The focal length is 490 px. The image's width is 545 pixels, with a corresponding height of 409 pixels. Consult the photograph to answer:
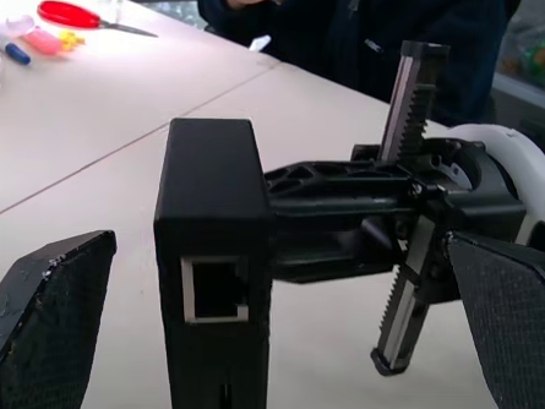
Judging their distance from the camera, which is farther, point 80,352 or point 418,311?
point 418,311

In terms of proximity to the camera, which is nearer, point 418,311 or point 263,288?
point 263,288

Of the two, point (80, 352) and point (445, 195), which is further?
point (445, 195)

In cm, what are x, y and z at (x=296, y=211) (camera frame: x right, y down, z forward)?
(0.6, 0.2, 12.8)

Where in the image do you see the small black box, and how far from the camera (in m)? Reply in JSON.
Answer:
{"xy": [214, 294], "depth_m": 0.097}

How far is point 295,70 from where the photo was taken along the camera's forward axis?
30.33 inches

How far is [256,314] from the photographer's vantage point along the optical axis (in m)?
0.100

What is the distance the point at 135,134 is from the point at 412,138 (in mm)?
316

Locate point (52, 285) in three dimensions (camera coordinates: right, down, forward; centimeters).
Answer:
(-3.2, 1.2, 6.9)

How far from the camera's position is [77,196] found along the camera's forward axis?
333 mm

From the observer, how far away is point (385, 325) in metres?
0.167

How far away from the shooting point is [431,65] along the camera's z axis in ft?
0.486

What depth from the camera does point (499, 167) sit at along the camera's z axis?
16.6cm

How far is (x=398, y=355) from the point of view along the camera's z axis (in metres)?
0.166

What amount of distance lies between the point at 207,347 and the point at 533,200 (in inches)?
4.34

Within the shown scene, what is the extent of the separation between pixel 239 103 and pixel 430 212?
427mm

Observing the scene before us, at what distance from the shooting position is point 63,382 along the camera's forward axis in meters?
0.072

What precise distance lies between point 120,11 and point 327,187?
0.674 m
